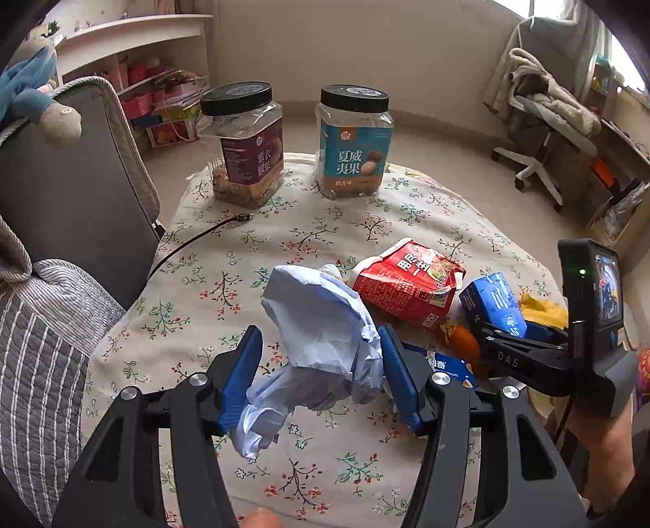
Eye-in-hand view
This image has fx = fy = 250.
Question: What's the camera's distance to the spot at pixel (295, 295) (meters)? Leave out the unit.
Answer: 0.10

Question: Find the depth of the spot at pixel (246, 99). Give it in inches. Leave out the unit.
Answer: 9

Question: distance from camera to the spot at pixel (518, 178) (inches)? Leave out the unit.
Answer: 38

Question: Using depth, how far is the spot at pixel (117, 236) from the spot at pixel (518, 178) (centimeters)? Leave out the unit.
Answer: 158

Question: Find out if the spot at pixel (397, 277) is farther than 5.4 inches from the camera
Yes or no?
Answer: yes

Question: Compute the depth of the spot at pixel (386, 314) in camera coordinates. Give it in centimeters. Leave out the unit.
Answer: 25

